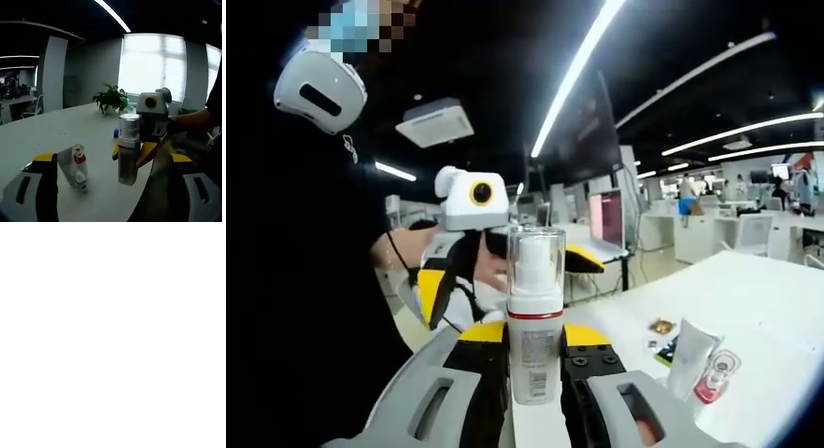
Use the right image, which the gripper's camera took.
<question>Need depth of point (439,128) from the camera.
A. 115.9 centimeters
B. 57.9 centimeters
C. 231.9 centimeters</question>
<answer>C</answer>
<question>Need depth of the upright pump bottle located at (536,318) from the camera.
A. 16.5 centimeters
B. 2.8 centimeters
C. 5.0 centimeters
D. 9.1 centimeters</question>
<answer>D</answer>
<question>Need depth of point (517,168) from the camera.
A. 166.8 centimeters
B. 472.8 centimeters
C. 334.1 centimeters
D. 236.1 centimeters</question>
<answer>B</answer>
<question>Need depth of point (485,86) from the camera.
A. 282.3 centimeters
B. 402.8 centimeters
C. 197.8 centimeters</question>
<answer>C</answer>
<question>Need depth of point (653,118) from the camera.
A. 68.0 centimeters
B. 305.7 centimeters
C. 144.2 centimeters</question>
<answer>B</answer>
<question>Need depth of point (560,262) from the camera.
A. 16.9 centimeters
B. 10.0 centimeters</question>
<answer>B</answer>
